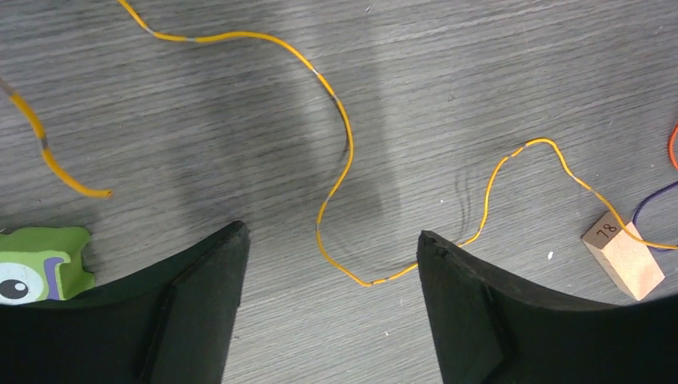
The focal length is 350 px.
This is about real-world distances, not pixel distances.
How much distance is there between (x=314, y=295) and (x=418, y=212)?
0.068m

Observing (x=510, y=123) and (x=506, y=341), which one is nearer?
(x=506, y=341)

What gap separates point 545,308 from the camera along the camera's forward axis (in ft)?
0.194

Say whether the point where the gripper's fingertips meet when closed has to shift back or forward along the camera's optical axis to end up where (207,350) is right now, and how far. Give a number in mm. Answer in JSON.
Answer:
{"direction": "back", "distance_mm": 47}

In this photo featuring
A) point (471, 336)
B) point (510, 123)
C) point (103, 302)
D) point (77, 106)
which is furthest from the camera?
point (510, 123)

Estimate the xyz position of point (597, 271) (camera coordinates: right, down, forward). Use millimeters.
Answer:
(179, 54, 236)

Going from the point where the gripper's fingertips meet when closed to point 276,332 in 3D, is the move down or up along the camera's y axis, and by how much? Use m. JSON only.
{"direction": "down", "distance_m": 0.054}

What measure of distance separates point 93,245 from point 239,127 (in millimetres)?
76

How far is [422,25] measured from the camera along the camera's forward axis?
0.141 metres

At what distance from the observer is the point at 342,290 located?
18.1cm

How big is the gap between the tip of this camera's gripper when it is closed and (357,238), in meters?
0.025

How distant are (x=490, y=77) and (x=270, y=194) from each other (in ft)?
0.372

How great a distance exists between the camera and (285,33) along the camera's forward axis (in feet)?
0.420

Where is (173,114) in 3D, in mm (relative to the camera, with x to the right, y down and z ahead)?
(-62, -29, 128)

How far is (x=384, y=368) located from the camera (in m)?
0.213

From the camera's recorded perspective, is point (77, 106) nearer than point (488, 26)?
Yes

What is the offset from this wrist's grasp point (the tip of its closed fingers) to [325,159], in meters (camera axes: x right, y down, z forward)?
(-0.003, -0.033, 0.002)

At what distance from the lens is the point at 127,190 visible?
13.3cm

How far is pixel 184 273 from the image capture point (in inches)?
3.55

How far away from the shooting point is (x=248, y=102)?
134mm

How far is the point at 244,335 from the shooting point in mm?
175

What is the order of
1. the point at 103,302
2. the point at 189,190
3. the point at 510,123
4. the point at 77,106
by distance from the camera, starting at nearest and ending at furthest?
the point at 103,302, the point at 77,106, the point at 189,190, the point at 510,123

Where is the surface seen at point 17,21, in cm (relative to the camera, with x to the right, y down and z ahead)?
(-9.9, -5.3, 10.6)

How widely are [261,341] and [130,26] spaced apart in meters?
0.150

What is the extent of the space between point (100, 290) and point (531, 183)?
19.7 centimetres

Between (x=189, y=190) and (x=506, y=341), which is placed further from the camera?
(x=189, y=190)

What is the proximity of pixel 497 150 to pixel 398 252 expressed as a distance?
7.3 cm
